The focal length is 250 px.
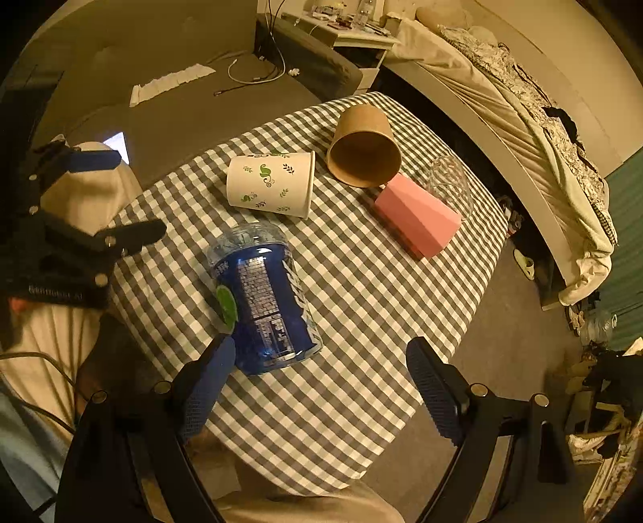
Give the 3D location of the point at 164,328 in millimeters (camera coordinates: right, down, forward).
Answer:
(-146, 54, 192)

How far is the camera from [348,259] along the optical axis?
266mm

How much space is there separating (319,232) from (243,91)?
0.647 meters

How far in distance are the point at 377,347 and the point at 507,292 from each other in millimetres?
1244

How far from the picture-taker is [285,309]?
0.551ft

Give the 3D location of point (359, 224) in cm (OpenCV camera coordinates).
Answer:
(4.5, -5.4, 28.5)

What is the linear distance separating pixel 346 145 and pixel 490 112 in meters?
1.138

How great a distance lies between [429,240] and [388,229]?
2.20 inches

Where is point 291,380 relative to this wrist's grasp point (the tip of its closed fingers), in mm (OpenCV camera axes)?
(-28, 65, 82)

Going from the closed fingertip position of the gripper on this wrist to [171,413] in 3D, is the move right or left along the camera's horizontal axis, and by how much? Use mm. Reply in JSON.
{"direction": "left", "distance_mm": 48}

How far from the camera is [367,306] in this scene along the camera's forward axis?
25.5cm

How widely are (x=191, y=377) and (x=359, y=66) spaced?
1.463 metres

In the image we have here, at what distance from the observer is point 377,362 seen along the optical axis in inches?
9.35

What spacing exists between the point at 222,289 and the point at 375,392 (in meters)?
0.177

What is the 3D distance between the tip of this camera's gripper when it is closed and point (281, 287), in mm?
57

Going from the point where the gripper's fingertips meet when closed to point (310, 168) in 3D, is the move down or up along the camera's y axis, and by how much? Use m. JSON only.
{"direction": "up", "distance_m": 0.127}

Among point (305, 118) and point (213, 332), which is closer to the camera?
point (213, 332)

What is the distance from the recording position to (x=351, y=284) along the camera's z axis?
0.258 m

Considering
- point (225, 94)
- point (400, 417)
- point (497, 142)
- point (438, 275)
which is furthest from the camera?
point (497, 142)

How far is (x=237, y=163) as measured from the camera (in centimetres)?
20.7

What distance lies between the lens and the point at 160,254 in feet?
0.695

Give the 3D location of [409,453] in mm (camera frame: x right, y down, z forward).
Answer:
(321, 664, 677)

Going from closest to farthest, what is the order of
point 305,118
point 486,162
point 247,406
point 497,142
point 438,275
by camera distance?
1. point 247,406
2. point 438,275
3. point 305,118
4. point 497,142
5. point 486,162

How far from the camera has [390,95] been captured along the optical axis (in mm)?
1279

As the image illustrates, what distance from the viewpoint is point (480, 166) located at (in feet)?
3.977

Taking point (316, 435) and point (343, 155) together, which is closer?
point (316, 435)
